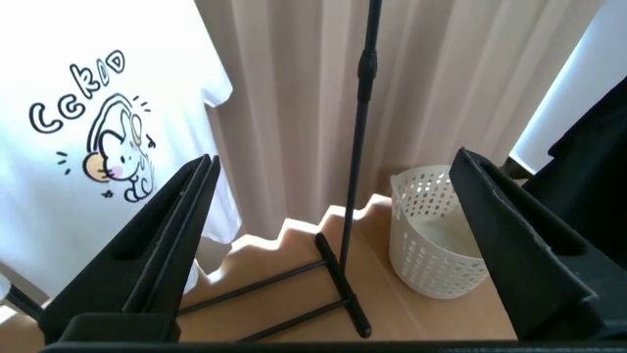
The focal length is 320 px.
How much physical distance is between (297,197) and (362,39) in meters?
0.590

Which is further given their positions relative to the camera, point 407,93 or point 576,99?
point 576,99

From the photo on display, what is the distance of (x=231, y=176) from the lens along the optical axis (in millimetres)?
999

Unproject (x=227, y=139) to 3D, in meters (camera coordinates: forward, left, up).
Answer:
(0.888, 0.232, 0.097)

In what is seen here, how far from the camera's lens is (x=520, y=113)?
1.341 metres

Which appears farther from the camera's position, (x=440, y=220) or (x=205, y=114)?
(x=440, y=220)

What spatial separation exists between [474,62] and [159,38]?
0.953m

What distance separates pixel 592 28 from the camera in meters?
1.118

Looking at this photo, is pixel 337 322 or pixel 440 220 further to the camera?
pixel 440 220

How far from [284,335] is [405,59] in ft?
3.013

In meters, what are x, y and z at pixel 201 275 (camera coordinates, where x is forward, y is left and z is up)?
(1.171, 0.405, -0.368)

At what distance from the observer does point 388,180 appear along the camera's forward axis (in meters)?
1.359

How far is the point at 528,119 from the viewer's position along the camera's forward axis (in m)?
1.384

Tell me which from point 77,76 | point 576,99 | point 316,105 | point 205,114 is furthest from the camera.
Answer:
point 576,99

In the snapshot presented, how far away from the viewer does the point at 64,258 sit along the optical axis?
443mm

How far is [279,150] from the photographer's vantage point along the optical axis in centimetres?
101.4

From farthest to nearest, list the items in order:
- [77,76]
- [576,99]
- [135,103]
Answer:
[576,99]
[135,103]
[77,76]

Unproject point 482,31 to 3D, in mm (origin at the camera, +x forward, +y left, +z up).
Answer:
(966, -516, 432)

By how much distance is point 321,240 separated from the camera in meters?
1.260

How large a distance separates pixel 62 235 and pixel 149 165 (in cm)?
19.6

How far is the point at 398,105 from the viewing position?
1067mm

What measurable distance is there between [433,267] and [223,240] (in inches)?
24.01

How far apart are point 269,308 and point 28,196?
0.839 metres
